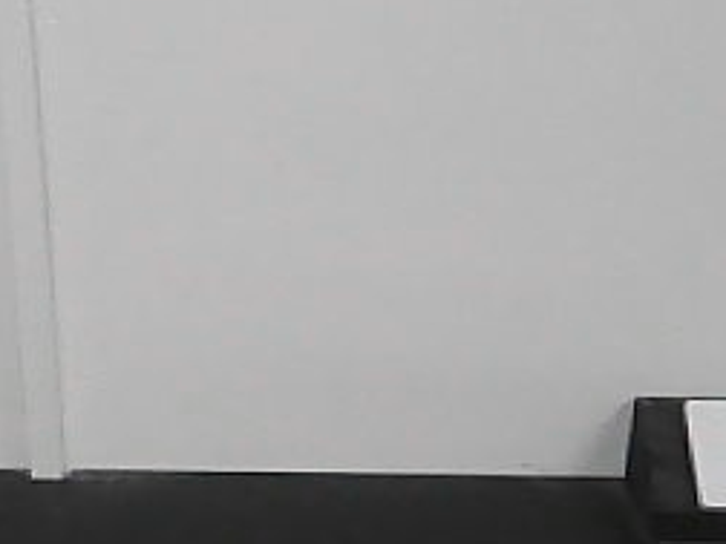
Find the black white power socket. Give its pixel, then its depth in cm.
(704, 470), 98.7 cm
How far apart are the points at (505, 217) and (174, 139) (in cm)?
23.5
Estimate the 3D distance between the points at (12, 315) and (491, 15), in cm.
39.1
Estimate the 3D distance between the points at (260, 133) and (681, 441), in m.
0.364
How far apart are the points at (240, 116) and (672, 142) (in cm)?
29.2
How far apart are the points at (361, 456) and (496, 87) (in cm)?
28.9
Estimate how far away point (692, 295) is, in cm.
100.2
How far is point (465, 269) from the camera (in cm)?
99.7
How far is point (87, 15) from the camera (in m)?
0.934
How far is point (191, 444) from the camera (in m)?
1.069
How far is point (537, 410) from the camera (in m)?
1.041
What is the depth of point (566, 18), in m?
0.927
